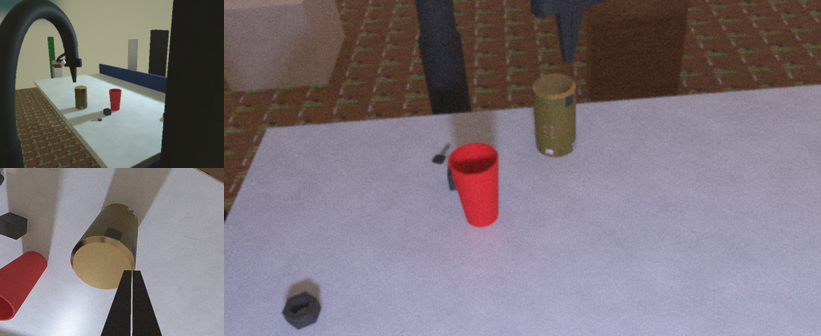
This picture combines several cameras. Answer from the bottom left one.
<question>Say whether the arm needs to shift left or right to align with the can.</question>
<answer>left</answer>
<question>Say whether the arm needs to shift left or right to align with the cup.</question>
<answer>left</answer>
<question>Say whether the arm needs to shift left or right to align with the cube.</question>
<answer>left</answer>
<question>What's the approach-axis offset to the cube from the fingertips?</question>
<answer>12.6 cm</answer>
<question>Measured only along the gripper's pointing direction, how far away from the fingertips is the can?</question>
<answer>2.4 cm</answer>
